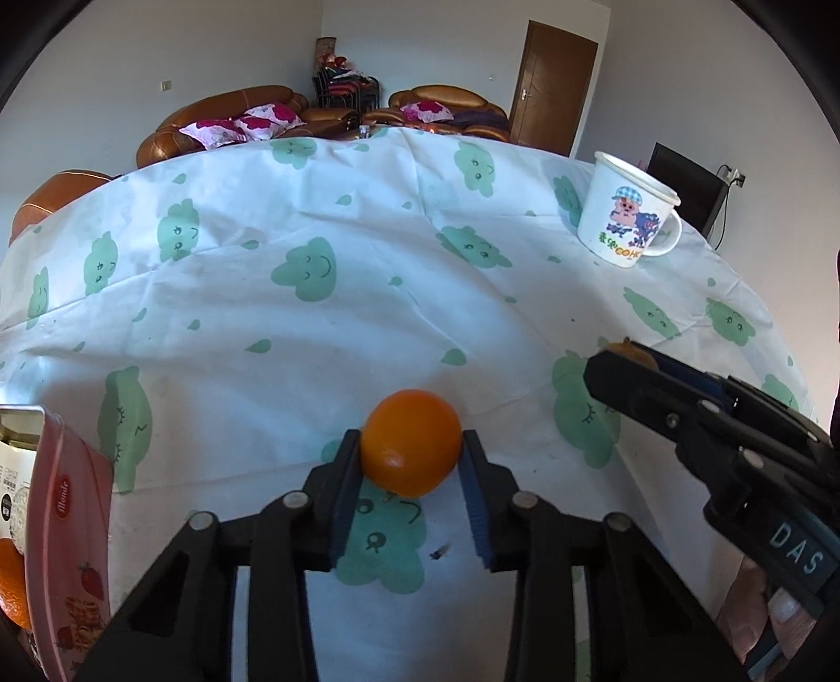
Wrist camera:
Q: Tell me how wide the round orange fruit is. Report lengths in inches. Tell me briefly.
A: 1.3 inches or so.
